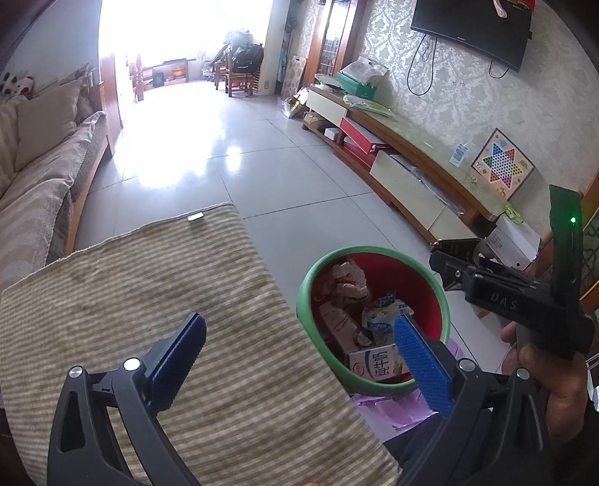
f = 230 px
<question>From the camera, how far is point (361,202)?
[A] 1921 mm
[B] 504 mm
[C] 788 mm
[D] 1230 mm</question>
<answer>[D] 1230 mm</answer>
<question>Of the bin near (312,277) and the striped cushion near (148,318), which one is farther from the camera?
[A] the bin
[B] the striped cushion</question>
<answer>[A] the bin</answer>
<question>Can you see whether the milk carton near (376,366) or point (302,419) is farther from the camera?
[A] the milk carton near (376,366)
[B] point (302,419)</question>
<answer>[A] the milk carton near (376,366)</answer>
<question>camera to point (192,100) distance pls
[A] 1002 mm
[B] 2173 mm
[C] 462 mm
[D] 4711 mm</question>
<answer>[B] 2173 mm</answer>
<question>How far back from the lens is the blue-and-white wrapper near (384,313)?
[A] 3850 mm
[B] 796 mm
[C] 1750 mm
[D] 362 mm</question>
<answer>[D] 362 mm</answer>
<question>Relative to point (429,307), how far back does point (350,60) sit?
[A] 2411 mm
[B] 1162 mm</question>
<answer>[B] 1162 mm</answer>
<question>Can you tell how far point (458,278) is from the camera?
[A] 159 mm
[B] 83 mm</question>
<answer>[A] 159 mm</answer>
